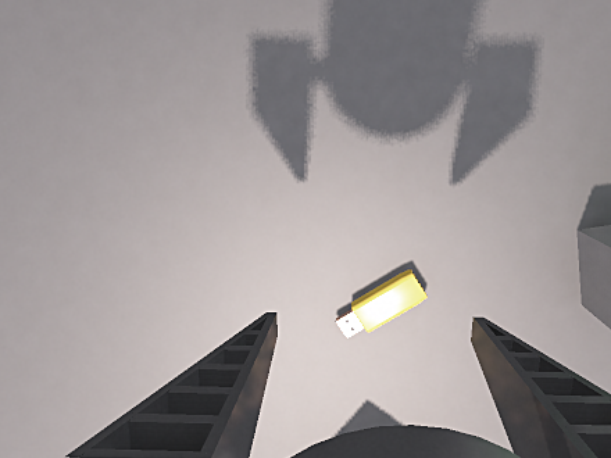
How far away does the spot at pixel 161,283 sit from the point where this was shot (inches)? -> The depth is 10.7 inches.
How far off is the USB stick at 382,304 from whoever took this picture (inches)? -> 9.9 inches or so.
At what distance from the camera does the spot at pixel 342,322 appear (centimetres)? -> About 25.9 centimetres from the camera.
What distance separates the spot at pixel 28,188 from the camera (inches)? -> The depth is 10.4 inches.
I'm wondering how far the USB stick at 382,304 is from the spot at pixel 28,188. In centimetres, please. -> 20.2 centimetres or so.
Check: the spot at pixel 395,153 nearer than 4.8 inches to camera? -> no
